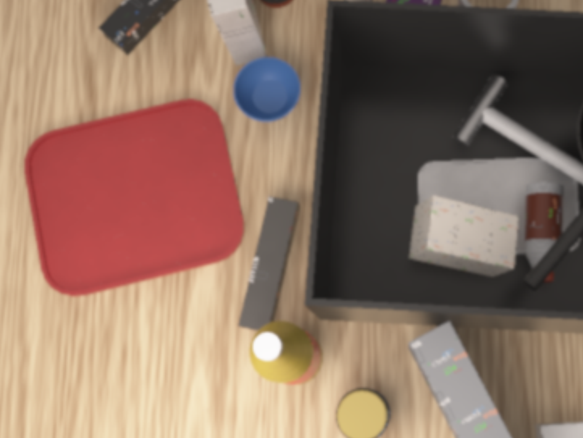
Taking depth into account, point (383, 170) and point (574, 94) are 0.3 meters apart.
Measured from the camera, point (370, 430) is 1.2 meters away.
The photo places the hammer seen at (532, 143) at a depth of 1.3 meters.
